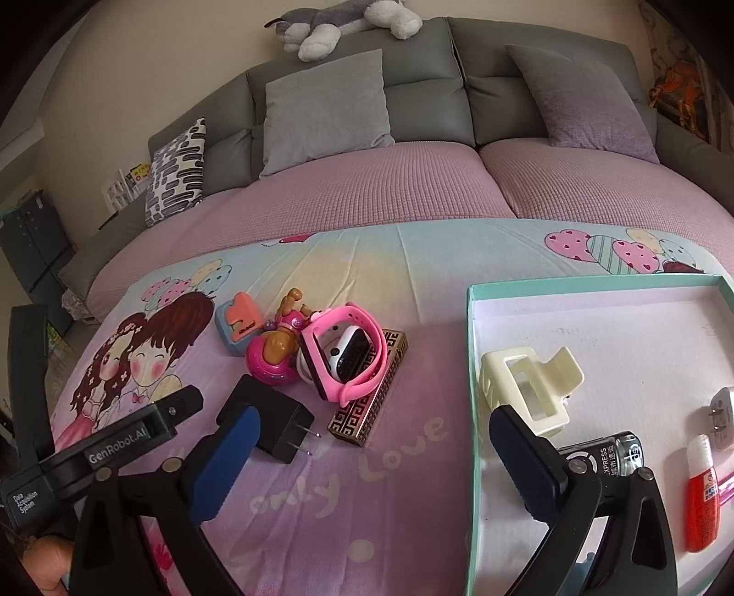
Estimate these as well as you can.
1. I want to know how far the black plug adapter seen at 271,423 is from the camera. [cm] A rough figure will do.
15 centimetres.
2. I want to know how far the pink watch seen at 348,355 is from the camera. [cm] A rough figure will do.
17 centimetres.
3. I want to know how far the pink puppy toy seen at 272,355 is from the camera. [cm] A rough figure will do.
17 centimetres.
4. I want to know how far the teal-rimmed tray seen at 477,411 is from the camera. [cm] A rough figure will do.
13 centimetres.
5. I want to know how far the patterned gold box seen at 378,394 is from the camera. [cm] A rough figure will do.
16 centimetres.
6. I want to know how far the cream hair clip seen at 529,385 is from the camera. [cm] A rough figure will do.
13 centimetres.
